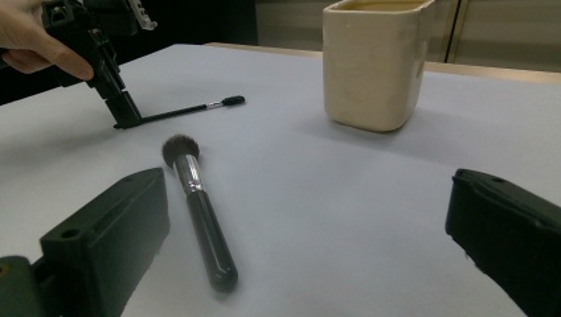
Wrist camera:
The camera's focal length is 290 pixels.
How far is the powder brush @ (x=199, y=211) from me, looking through this camera? Report lengths in m. Reply in plain English.
Relative to the camera, the powder brush @ (x=199, y=211) sits at a depth of 0.200 meters.
Camera-to-thin brush @ (x=191, y=110) range? Report lengths in m. Reply in plain English.
The thin brush @ (x=191, y=110) appears at a camera distance of 0.368 meters.
Which sits further from the lens, the cup @ (x=373, y=62) or pixel (x=376, y=213)? Reply in plain English.
Of pixel (x=376, y=213) and the cup @ (x=373, y=62), the camera is farther from the cup @ (x=373, y=62).
What's farther from the viewpoint: pixel (x=327, y=40) or pixel (x=177, y=116)? Reply in plain English.
Between pixel (x=327, y=40) and pixel (x=177, y=116), the more distant from the lens is pixel (x=177, y=116).
What's the spatial distance between the thin brush @ (x=191, y=110) and the cup @ (x=373, y=62)? Report lengths in m. Reply in plain English.
The Euclidean distance from the thin brush @ (x=191, y=110) to the cup @ (x=373, y=62) measures 0.232 meters.
